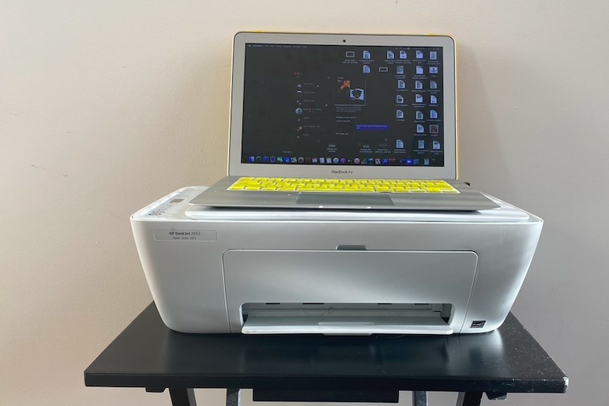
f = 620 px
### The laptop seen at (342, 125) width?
30.1 cm

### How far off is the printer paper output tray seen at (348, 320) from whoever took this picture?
70.4 cm

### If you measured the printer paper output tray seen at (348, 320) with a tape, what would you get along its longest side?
22.9 cm

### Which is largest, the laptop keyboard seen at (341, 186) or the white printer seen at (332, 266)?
the white printer

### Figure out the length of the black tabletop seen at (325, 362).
51.1 cm

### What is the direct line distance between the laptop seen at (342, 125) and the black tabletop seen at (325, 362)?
33.0 cm

